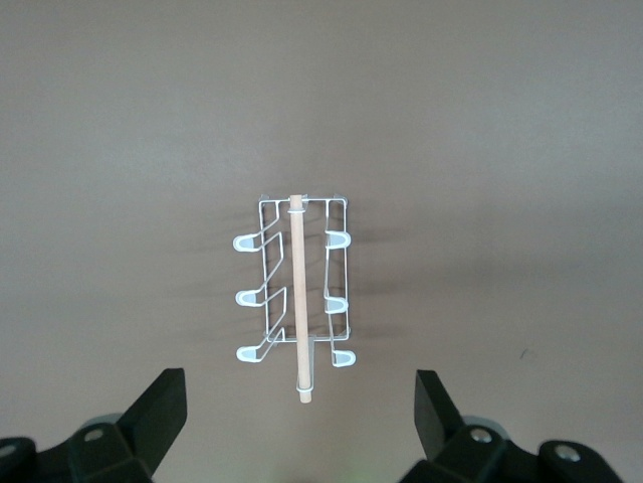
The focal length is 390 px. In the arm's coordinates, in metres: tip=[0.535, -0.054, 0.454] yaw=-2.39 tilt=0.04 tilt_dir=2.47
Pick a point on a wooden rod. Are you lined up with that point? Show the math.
Wooden rod: pixel (295, 200)
Spot straight below the gripper: (316, 249)
Error right in the picture ≈ -0.017 m
Error up in the picture ≈ 0.078 m
Picture right, in the arm's axes = (cos(yaw), sin(yaw)) = (cos(-2.39), sin(-2.39)) = (-0.731, -0.683)
Picture up, in the arm's axes = (-sin(yaw), cos(yaw)) = (0.683, -0.731)
Move = error right · picture right + error up · picture up = -0.017 · (-0.731, -0.683) + 0.078 · (0.683, -0.731) = (0.066, -0.045) m
Goal = tip + move = (0.535, -0.054) + (0.066, -0.045) = (0.601, -0.099) m
Distance to move = √(0.066² + (-0.045)²) = 0.080 m
Lined up (within 0.02 m)? 0.080 ≥ 0.02, so no
